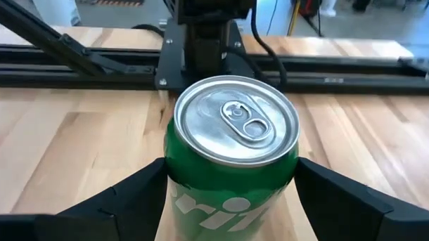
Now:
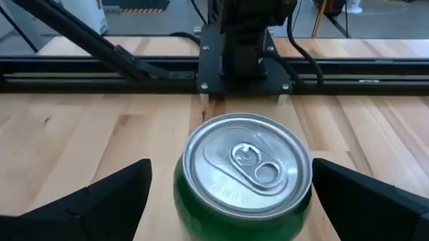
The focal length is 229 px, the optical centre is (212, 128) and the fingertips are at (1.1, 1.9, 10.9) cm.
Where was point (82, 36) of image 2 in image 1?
[21, 23]
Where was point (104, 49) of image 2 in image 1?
[47, 38]
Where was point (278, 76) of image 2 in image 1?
[242, 73]
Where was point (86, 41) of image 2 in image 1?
[26, 28]
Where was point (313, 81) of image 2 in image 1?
[278, 78]
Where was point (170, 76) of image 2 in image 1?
[127, 70]
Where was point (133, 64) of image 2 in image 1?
[83, 57]
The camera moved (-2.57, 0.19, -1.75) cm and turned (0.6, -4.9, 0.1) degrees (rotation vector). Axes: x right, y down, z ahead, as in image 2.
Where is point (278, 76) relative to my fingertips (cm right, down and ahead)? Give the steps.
Same point in image 1: (242, 73)
Lens distortion: small
With the camera's turn undone = (242, 73) rotated by (-0.6, 4.9, -0.1) degrees = (262, 75)
Disparity in x = 262 - 278 = -16 px
Pixels from centre = 262 - 212 = 50 px
Depth = (focal length × move right - pixels from centre × move ahead) / disparity = (229 × (-2.57) - 50 × (-1.75)) / (-16) = (-588.53 - (-87.5)) / (-16) = -501.03 / (-16) = 31.3 cm
Right of the camera ≈ 9.2 cm
Down from the camera ≈ -7.1 cm
Offset = (right, down, depth) - fingertips = (9.2, -7.1, 31.3) - (1.1, 1.9, 10.9) = (8.1, -9.0, 20.4) cm
Between the fingers? no
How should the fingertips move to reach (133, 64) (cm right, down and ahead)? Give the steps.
Same point in image 1: (83, 57)
Lens distortion: small
With the camera's turn undone = (83, 57) rotated by (-0.6, 4.9, -0.1) degrees = (108, 63)
Disparity in x = 108 - 133 = -25 px
Pixels from centre = 108 - 212 = -104 px
Depth = (focal length × move right - pixels from centre × move ahead) / disparity = (229 × (-2.57) - (-104) × (-1.75)) / (-25) = (-588.53 - 182) / (-25) = -770.53 / (-25) = 30.8 cm
Right of the camera = (x - centre x) × depth / focal length = (133 - 212) × 30.8 / 229 = -10.6 cm
Down from the camera = (y - centre y) × depth / focal length = (64 - 128) × 30.8 / 229 = -8.6 cm
Offset = (right, down, depth) - fingertips = (-10.6, -8.6, 30.8) - (1.1, 1.9, 10.9) = (-11.7, -10.5, 19.9) cm
Between the fingers? no
